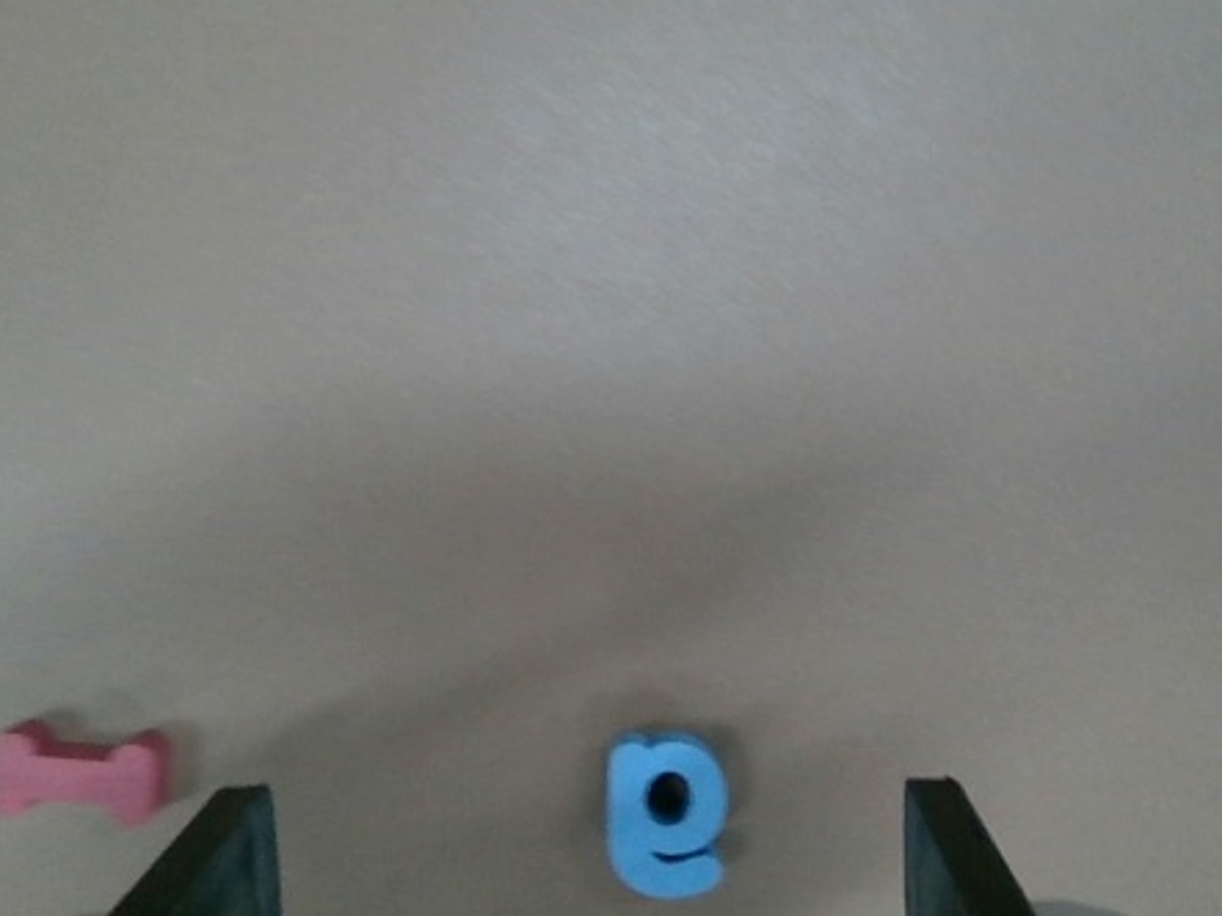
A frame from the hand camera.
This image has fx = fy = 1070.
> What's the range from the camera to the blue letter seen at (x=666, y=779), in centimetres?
21.8 centimetres
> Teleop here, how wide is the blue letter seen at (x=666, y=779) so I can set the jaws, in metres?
0.024 metres
